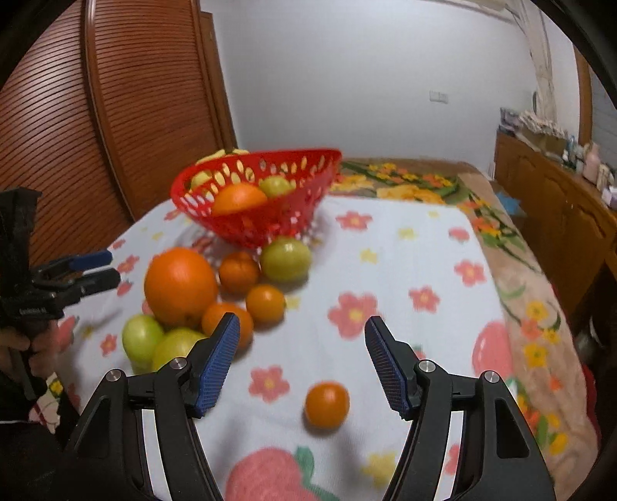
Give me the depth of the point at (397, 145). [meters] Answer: approximately 1.826 m
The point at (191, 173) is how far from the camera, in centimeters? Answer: approximately 33.7 cm
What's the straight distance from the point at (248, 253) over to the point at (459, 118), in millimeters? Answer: approximately 2162 mm
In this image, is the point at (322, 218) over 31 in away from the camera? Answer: nope
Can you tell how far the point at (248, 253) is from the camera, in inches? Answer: approximately 12.6 in
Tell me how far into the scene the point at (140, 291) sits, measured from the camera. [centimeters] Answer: approximately 28.1 cm
